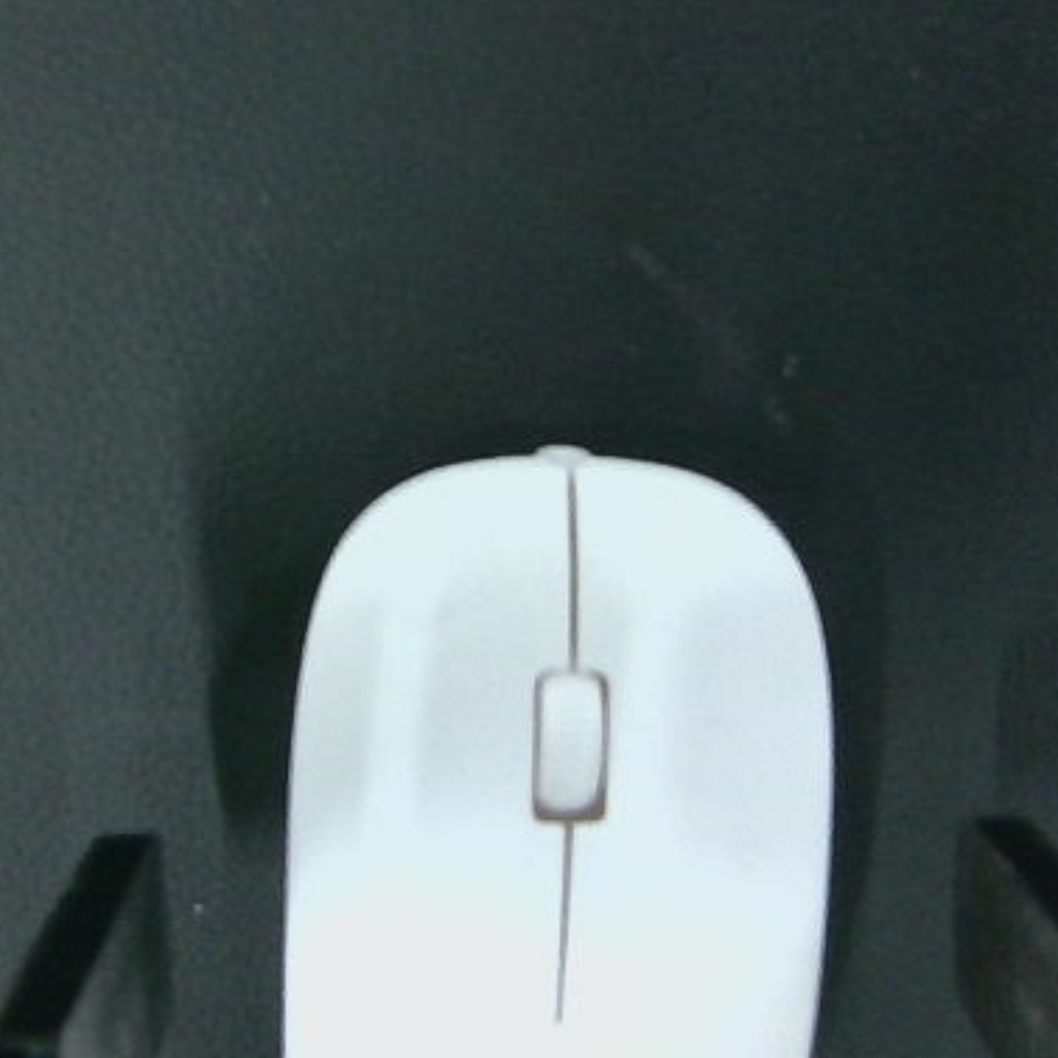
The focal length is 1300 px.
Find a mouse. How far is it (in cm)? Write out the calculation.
Pixel: (558, 748)
Endpoints: (292, 751), (832, 751)
Span in pixels = 832 − 292 = 540 px
Physical span ≈ 5.6 cm
Distance from the camera = focal length × physical span / span in pixels = 1300 × 5.6 / 540 = 13.5 cm
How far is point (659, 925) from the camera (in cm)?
13.6
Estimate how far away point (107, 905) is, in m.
0.128
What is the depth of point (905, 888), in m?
0.162
